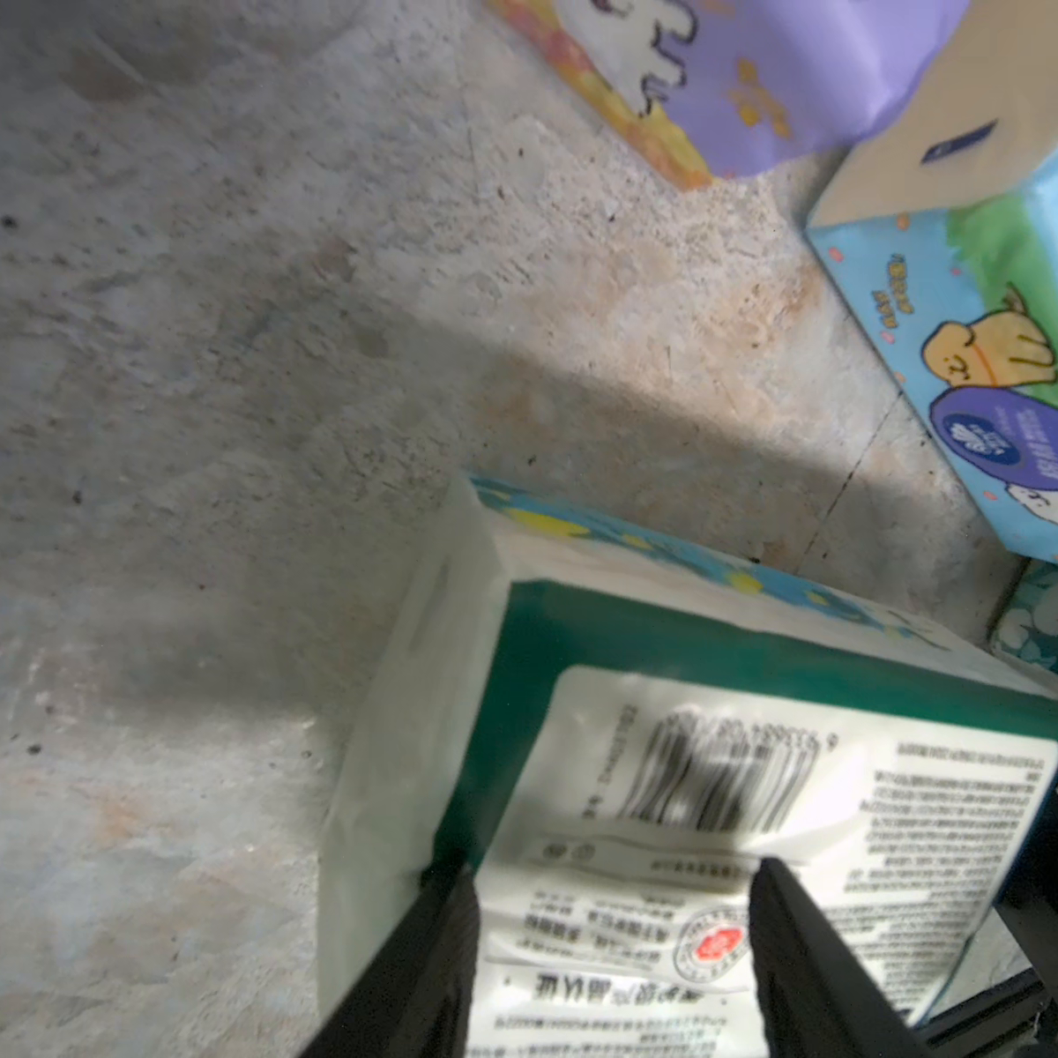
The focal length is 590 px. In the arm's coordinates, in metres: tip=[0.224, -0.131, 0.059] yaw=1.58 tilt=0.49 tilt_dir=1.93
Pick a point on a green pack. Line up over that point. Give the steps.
Green pack: pixel (691, 733)
Going straight down, the gripper lands at: (611, 875)
Offset right in the picture ≈ 0.012 m
Offset up in the picture ≈ 0.023 m
Picture right, in the arm's axes = (cos(yaw), sin(yaw)) = (cos(1.58), sin(1.58)) = (-0.009, 1.000)
Picture up, in the arm's axes = (-sin(yaw), cos(yaw)) = (-1.000, -0.009)
Move = offset right × picture right + offset up × picture up = 0.012 × (-0.009, 1.000) + 0.023 × (-1.000, -0.009) = (-0.023, 0.012) m
Target = tip + move = (0.224, -0.131) + (-0.023, 0.012) = (0.201, -0.119) m
Distance to move = √((-0.023)² + 0.012²) = 0.026 m
Lined up before the move (within 0.02 m)? 0.026 ≥ 0.02, so no
